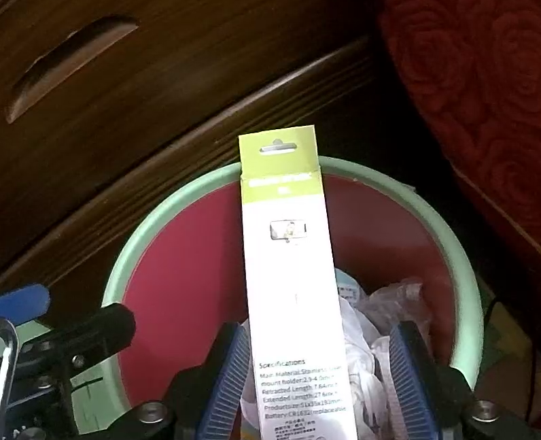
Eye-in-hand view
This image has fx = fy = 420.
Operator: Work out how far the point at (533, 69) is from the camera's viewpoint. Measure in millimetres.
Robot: 165 millimetres
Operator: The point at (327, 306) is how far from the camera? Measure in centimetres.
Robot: 21.9 centimetres
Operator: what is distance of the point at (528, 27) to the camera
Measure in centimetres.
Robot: 15.2 centimetres
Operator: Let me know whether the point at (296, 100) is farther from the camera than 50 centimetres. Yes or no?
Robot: no
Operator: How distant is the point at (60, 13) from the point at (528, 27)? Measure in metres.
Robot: 0.245 metres
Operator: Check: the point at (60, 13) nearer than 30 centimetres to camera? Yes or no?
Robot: yes
